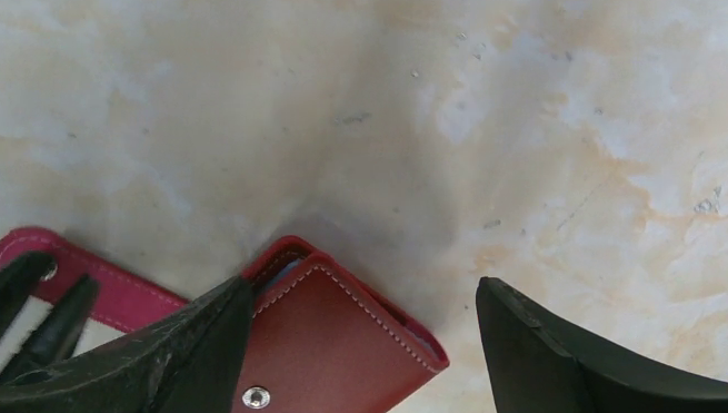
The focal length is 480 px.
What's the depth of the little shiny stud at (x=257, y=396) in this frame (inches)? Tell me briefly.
The little shiny stud at (x=257, y=396) has a depth from the camera of 6.3 inches.
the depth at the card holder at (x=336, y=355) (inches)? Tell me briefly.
The card holder at (x=336, y=355) lies at roughly 6.1 inches from the camera.
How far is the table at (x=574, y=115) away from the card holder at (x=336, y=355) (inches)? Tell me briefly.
Going straight from the table at (x=574, y=115) to the card holder at (x=336, y=355) covers 4.2 inches.
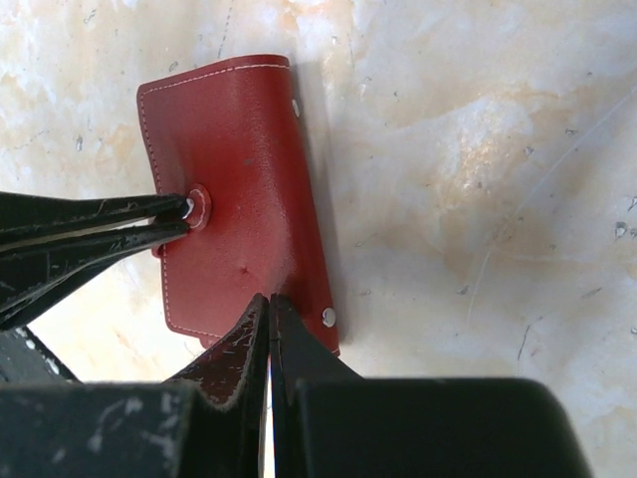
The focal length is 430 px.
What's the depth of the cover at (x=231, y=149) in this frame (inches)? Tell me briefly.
The cover at (x=231, y=149) has a depth from the camera of 5.8 inches.
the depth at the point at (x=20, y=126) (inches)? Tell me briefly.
The point at (x=20, y=126) lies at roughly 10.0 inches from the camera.
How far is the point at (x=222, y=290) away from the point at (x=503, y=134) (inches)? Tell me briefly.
Going straight from the point at (x=222, y=290) to the point at (x=503, y=134) covers 4.3 inches.
